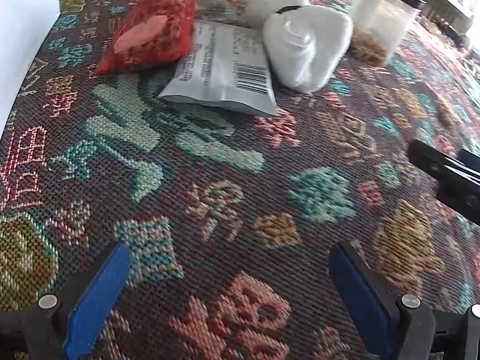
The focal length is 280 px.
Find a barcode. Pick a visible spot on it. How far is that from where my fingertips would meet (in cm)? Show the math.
Where the fingertips would meet: pixel (227, 241), depth ≈ 13.1 cm
Barcode: pixel (249, 77), depth ≈ 19.8 cm
Forward = object depth - fingertip depth = 19.8 - 13.1 = 6.7 cm
Right of the fingertips ≈ 1.7 cm
Down from the fingertips ≈ -10.4 cm
Straight-line distance = √(forward² + right² + down²) = √(6.7² + 1.7² + (-10.4)²) = 12.5 cm
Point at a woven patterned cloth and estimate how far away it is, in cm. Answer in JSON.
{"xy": [229, 336], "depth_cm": 11.8}
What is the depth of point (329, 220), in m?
0.168
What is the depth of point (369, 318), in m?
0.070
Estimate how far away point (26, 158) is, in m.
0.147
